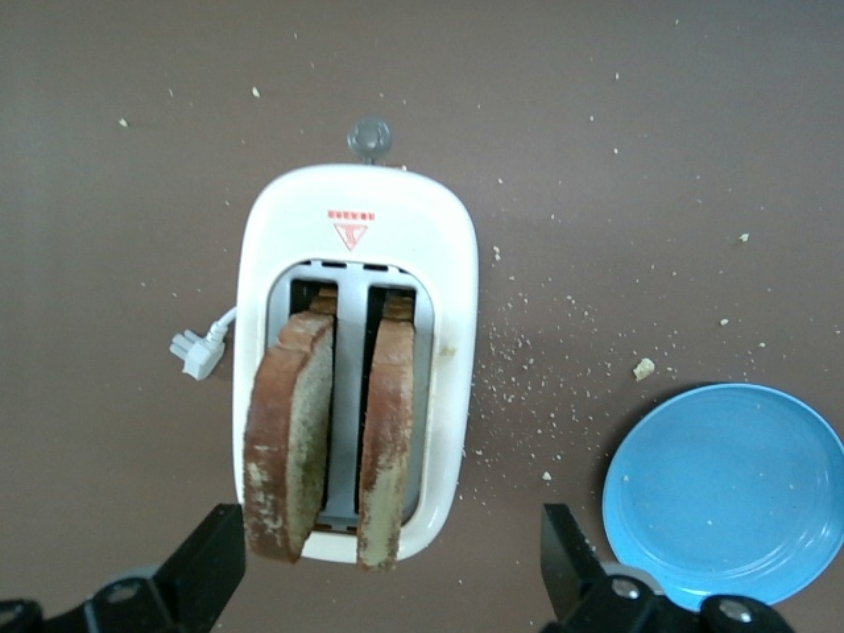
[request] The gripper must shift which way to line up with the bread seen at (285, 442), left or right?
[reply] Left, as far as I can tell.
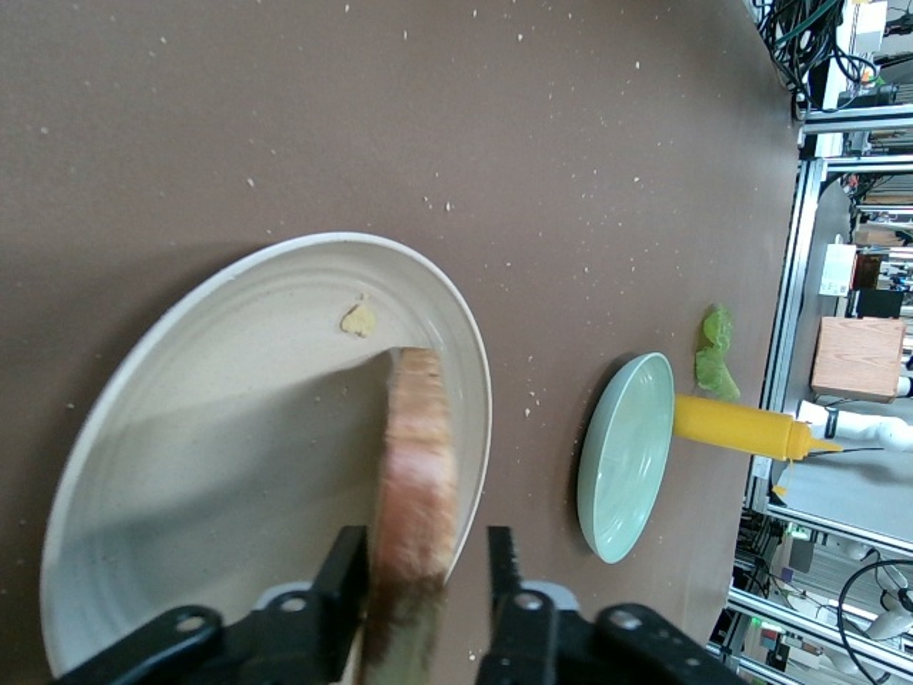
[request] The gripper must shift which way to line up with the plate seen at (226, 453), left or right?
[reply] Left, as far as I can tell.
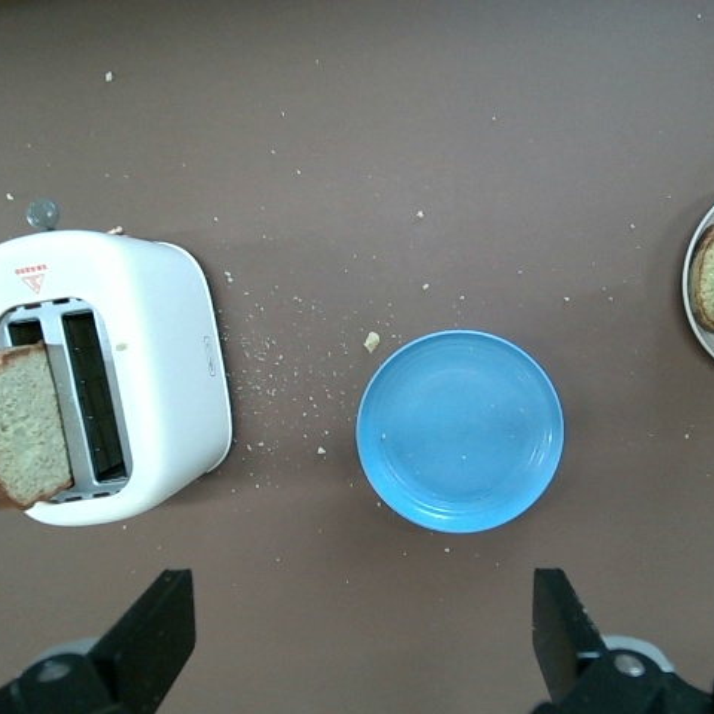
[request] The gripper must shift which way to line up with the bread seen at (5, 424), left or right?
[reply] Left, as far as I can tell.
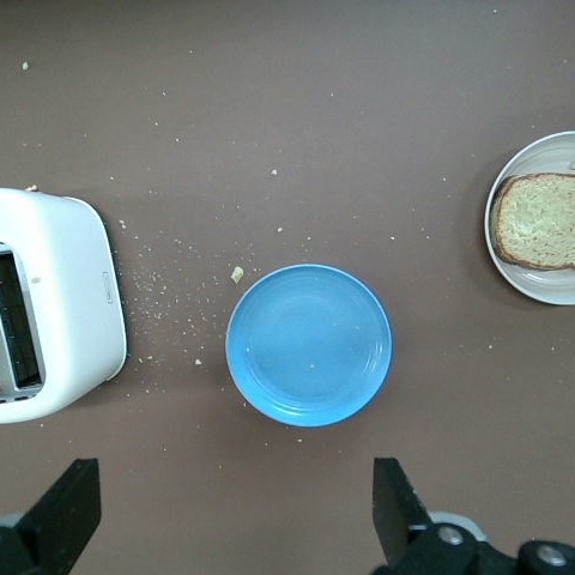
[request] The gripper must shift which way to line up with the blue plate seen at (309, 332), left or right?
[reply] Right, as far as I can tell.
